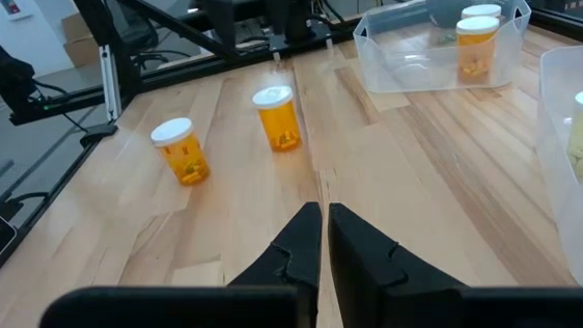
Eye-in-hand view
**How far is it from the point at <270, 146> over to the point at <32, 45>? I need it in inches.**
Roughly 198.5 in.

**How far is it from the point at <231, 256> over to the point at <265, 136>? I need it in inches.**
Roughly 7.5 in.

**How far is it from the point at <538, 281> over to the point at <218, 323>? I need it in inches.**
Roughly 9.8 in.

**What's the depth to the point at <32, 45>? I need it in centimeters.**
Roughly 409.5 cm.

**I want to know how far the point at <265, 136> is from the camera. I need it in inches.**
Roughly 17.3 in.

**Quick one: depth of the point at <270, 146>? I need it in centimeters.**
Roughly 40.9 cm.

